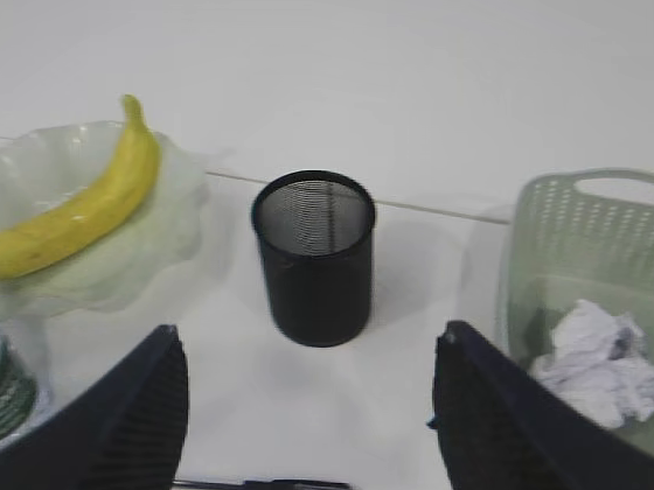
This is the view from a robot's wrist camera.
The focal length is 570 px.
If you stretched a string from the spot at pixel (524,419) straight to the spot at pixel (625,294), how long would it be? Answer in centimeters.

About 41.2cm, straight-line.

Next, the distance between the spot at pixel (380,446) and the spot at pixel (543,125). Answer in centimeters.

Around 38.1cm, point to point.

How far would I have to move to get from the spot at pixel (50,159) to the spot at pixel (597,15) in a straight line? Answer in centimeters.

Around 66.8cm, point to point.

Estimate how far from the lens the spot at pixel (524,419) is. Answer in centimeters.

Somewhere near 8.2cm.

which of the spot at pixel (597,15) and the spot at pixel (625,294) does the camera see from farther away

That's the spot at pixel (597,15).

